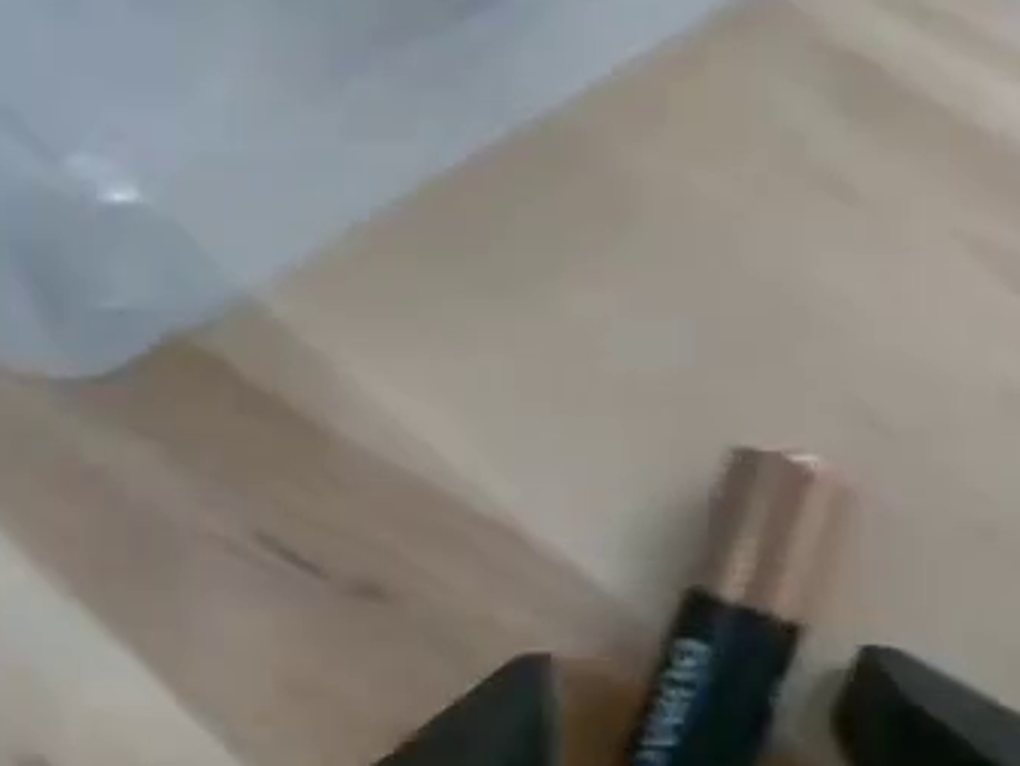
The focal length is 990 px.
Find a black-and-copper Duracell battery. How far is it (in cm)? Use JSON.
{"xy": [703, 731], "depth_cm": 9.4}
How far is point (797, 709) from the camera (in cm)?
10.0
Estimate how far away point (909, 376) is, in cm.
10.2
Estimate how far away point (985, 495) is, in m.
0.100
